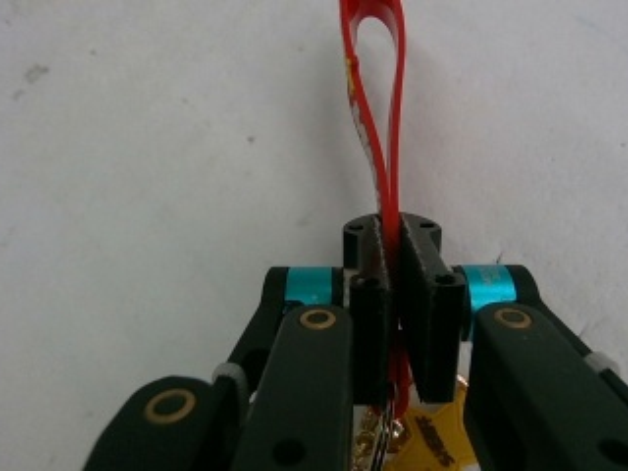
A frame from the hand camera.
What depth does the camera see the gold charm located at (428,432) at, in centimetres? ~8.2cm
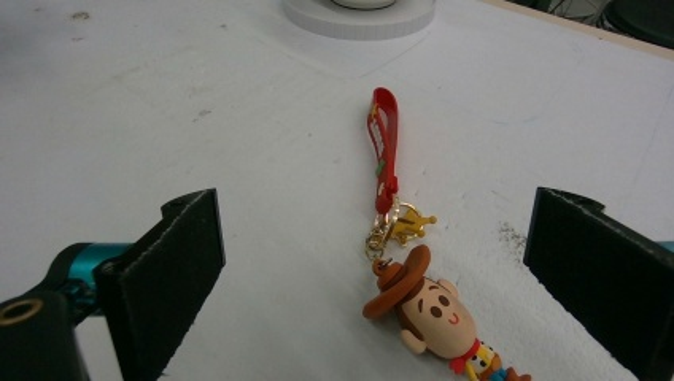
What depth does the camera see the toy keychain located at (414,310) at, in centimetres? ~14.2cm
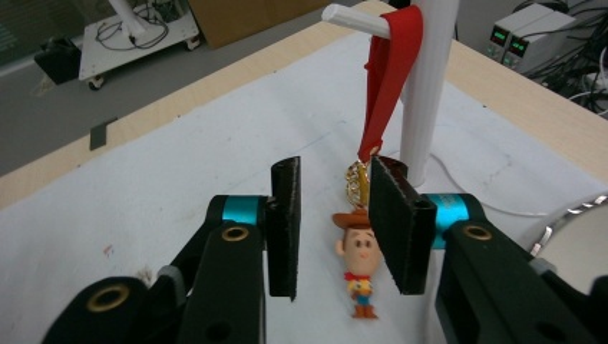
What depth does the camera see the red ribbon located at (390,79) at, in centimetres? ~15.7cm
